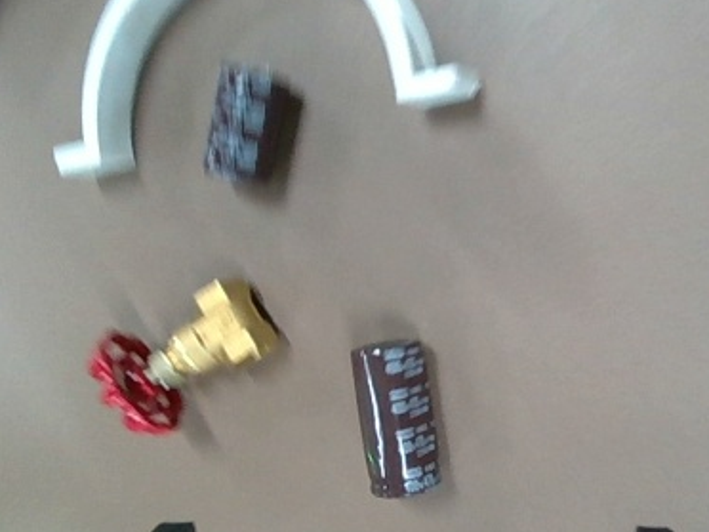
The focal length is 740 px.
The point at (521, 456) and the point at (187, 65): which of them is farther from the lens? the point at (187, 65)
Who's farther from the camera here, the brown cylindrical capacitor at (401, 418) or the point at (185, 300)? the point at (185, 300)
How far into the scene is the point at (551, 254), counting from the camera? 294mm
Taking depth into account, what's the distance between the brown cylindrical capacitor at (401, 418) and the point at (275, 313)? 84mm
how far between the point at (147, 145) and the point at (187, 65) 43mm
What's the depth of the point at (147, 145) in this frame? 374mm
